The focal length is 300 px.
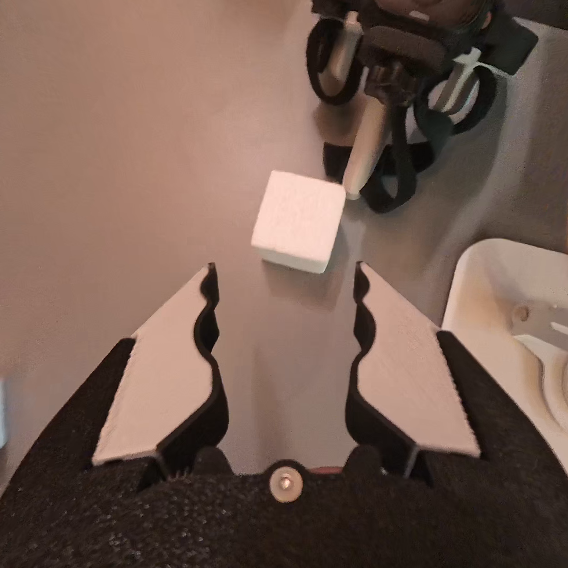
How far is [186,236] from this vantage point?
0.235 metres

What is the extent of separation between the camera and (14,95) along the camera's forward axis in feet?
0.848

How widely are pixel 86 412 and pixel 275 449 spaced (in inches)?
6.93

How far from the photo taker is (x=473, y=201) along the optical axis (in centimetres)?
22.4

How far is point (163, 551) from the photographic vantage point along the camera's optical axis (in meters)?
0.042

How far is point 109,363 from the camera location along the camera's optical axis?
3.16 inches

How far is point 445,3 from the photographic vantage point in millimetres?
105

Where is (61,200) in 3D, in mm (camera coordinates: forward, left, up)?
(245, 180, 67)

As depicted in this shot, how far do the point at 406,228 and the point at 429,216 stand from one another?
0.063 feet

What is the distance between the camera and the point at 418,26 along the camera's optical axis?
11.1 centimetres

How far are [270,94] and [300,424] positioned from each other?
258 mm

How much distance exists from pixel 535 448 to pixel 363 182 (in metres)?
0.179

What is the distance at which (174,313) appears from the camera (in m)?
0.099

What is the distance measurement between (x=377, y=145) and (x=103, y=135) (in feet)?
0.714

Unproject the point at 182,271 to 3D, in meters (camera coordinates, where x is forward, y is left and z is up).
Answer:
(0.232, 0.079, 0.009)

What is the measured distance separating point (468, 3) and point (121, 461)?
0.555 ft

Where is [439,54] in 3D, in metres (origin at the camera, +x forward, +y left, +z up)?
(0.111, -0.057, 0.084)

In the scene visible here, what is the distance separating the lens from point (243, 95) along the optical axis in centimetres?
24.5
